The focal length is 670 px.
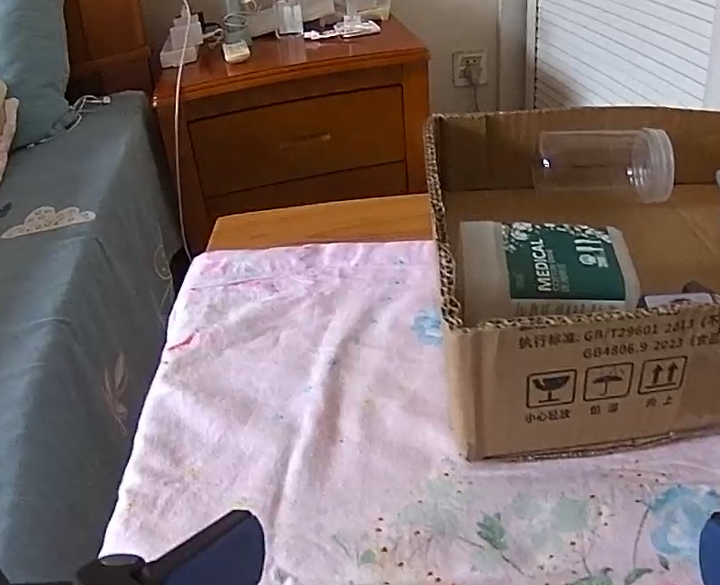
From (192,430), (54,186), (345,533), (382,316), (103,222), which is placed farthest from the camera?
(54,186)

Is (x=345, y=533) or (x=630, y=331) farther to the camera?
(x=345, y=533)

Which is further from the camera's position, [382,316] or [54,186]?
[54,186]

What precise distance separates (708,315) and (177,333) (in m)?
0.291

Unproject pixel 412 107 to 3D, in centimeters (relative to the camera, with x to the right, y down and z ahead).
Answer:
(8.4, -32.5, 115.1)

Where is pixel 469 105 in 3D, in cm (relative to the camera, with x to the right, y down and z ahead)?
(25.3, -45.7, 157.1)

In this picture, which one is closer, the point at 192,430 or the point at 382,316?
the point at 192,430

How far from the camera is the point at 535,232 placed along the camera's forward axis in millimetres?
322

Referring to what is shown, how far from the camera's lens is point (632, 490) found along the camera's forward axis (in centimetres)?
25.9

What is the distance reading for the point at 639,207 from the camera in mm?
431

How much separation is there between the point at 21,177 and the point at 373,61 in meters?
0.591

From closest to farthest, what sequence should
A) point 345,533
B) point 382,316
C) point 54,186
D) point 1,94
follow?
point 345,533 → point 382,316 → point 54,186 → point 1,94

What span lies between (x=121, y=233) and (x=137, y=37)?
21.02 inches

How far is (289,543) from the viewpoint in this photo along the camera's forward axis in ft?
0.858

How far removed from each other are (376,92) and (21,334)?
739mm

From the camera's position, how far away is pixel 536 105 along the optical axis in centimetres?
149.6

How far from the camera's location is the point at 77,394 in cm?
59.0

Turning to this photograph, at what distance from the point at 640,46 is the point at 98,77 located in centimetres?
96.1

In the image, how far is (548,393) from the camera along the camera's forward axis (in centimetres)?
25.9

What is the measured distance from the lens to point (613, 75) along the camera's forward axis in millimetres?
1115

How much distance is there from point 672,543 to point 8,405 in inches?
19.68

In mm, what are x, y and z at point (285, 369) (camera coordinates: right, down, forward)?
(-40, 40, 357)

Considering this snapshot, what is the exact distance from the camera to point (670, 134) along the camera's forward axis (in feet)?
1.439
